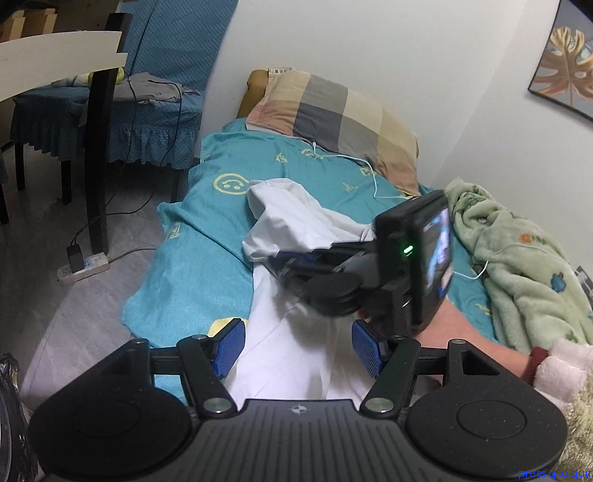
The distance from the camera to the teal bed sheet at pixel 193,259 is 34.2 cm.
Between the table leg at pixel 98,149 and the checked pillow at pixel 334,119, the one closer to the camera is the table leg.
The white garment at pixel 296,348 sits 27.3 cm from the camera.
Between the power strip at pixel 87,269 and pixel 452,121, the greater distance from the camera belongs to pixel 452,121.
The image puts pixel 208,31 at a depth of 83.9 cm.
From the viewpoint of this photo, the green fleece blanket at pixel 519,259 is 53.7 cm away.
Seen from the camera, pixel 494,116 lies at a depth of 102.9 cm.
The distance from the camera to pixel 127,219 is 87.8 cm.
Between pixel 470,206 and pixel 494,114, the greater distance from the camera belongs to pixel 494,114.
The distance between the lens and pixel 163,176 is 109.5 cm.
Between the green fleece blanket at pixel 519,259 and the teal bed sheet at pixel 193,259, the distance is 72.2 cm.
